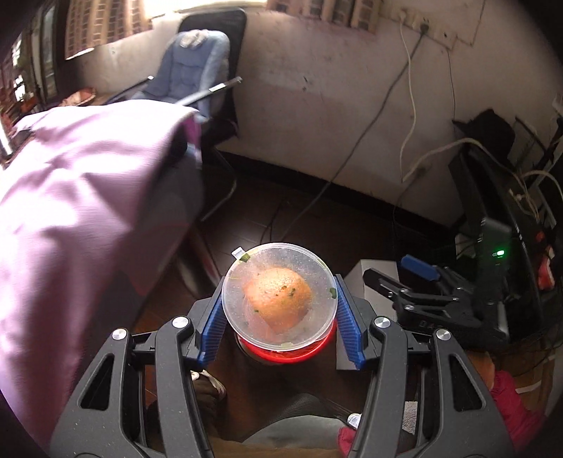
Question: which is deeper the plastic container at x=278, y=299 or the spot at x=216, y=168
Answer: spot at x=216, y=168

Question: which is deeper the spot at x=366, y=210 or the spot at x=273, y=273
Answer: spot at x=366, y=210

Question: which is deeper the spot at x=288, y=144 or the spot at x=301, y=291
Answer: spot at x=288, y=144

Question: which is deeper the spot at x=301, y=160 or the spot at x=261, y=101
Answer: spot at x=301, y=160

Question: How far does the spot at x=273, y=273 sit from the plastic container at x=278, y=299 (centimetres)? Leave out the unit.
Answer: 1.3

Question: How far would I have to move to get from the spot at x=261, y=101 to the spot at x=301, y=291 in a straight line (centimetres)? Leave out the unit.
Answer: 93.2

